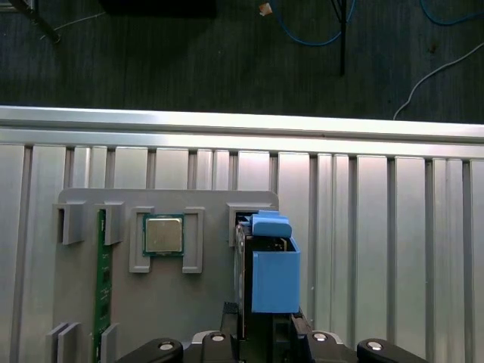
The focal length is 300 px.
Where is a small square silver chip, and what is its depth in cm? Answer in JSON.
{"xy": [163, 231], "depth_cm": 26.5}
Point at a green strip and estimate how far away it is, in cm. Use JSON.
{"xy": [104, 253], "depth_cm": 25.8}
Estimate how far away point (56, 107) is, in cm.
110.4
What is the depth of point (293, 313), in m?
0.129
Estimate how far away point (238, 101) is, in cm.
111.8
